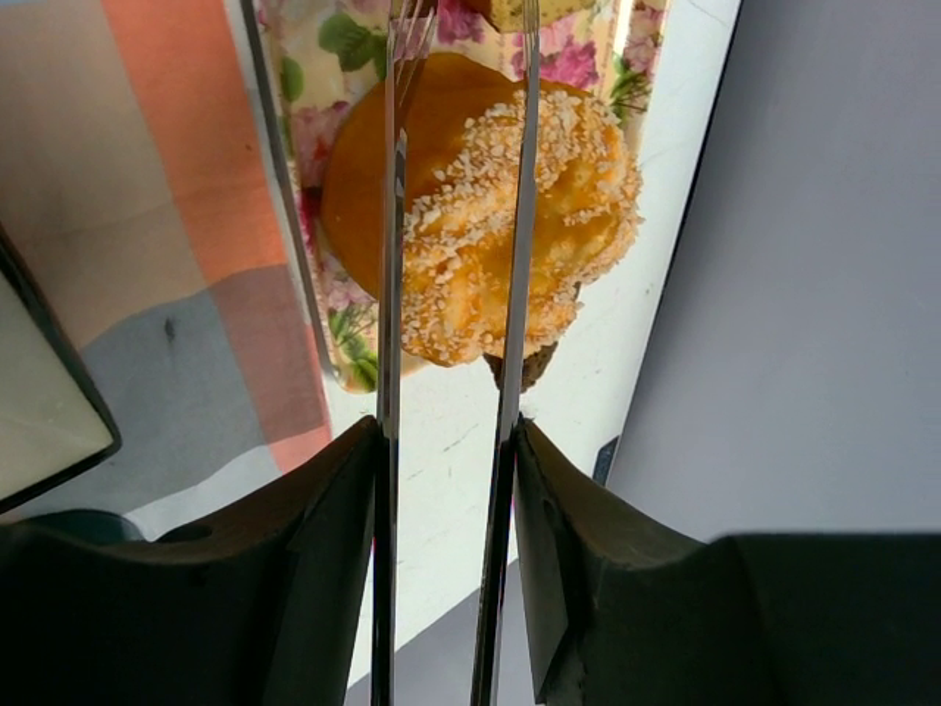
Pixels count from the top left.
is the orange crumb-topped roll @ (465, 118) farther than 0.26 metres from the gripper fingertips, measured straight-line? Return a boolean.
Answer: False
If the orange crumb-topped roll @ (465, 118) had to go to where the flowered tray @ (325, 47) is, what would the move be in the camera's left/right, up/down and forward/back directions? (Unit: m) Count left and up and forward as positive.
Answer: 0.052, 0.033, 0.016
